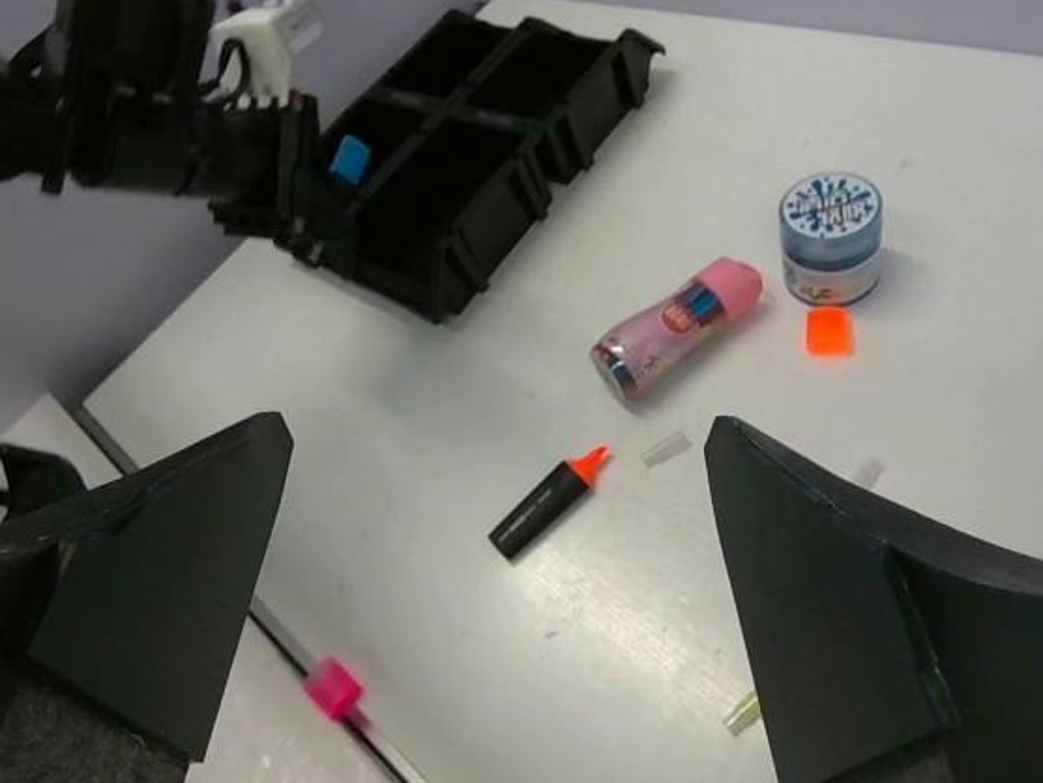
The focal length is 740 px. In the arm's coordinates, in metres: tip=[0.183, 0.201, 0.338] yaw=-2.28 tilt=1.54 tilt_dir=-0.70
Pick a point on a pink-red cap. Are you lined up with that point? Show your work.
Pink-red cap: pixel (736, 280)
Spot straight below the gripper: (726, 731)
Offset right in the picture ≈ 0.056 m
Offset up in the picture ≈ 0.274 m
Picture right, in the arm's axes = (cos(yaw), sin(yaw)) = (cos(-2.28), sin(-2.28)) = (-0.651, -0.759)
Picture up, in the arm's axes = (-sin(yaw), cos(yaw)) = (0.759, -0.651)
Move = offset right * picture right + offset up * picture up = 0.056 * (-0.651, -0.759) + 0.274 * (0.759, -0.651) = (0.172, -0.221) m
New position = tip + move = (0.183, 0.201) + (0.172, -0.221) = (0.355, -0.020) m
Length of the move = sqrt(0.172^2 + (-0.221)^2) = 0.280 m
Lined up (within 0.02 m)? 0.280 >= 0.02, so no
